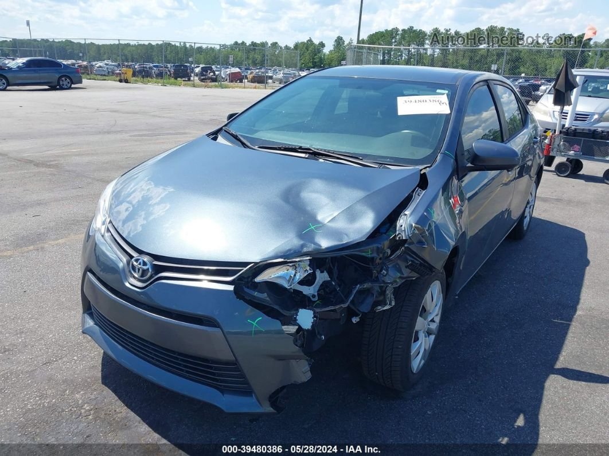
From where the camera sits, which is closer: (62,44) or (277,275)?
(277,275)

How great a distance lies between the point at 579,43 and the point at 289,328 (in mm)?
38051

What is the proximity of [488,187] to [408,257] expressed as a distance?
1.42 metres

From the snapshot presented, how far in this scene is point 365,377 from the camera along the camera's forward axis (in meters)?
2.87

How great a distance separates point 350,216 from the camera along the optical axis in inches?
98.0

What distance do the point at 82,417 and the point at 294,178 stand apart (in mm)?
1643

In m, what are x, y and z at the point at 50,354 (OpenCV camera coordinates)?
(-1.53, 0.76, 3.05)

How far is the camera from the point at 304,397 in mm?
2777

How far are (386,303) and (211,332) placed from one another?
837mm

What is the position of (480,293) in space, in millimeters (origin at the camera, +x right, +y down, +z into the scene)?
(1444, 542, 4184)

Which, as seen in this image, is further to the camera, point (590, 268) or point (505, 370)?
point (590, 268)

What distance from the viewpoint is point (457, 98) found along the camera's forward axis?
11.6 feet

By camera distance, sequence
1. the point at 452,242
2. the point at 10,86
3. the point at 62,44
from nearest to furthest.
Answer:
the point at 452,242 → the point at 10,86 → the point at 62,44

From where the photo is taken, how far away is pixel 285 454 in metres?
2.38

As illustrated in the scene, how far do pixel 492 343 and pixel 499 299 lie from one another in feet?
2.53

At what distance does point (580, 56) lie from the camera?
710 inches

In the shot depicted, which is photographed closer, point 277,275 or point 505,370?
point 277,275

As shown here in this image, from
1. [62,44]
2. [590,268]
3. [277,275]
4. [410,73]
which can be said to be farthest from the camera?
[62,44]

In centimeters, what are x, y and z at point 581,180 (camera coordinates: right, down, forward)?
(499, -85, 918)

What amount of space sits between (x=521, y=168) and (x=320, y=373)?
9.09 feet

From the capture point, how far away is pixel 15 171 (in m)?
7.48

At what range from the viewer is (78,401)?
266 cm

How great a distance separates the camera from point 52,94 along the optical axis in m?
21.7
